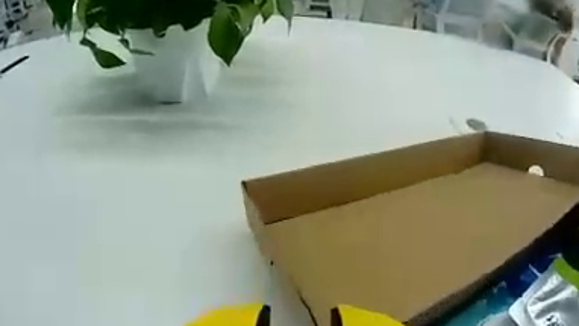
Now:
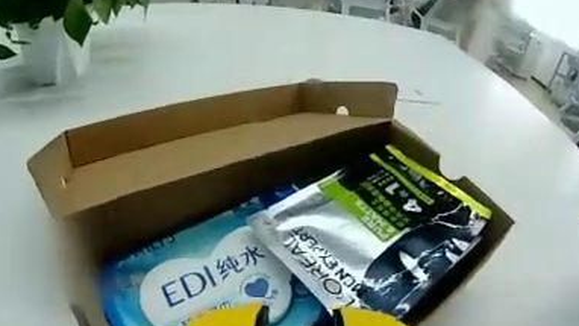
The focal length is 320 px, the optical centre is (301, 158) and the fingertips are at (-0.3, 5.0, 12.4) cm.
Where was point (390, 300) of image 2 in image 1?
out of view
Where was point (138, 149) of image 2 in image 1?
[333, 207]
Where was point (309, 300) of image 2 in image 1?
out of view
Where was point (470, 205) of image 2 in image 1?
out of view
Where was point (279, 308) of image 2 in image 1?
out of view
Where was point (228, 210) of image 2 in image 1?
[481, 298]
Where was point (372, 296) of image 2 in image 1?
out of view
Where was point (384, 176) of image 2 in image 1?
out of view
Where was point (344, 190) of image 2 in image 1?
[573, 270]
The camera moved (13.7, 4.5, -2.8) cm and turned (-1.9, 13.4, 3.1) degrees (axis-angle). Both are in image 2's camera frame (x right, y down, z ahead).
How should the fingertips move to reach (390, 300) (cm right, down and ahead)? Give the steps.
Match in image 1: out of view, so can't triangulate
Depth ≈ 17.3 cm
Right of the camera ≈ 5.3 cm
Down from the camera ≈ 8.6 cm
Offset = (right, down, depth) - fingertips = (5.3, 8.6, 17.3) - (-0.3, 5.0, 12.4) = (5.6, 3.6, 4.9) cm
Between the fingers? no
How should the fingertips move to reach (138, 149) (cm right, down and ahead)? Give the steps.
Match in image 1: (333, 207)
Lens distortion: too large to triangulate
Depth ≈ 31.1 cm
Right of the camera ≈ -17.4 cm
Down from the camera ≈ -0.9 cm
Offset = (right, down, depth) - fingertips = (-17.4, -0.9, 31.1) - (-0.3, 5.0, 12.4) = (-17.1, -5.9, 18.7) cm
Between the fingers? no
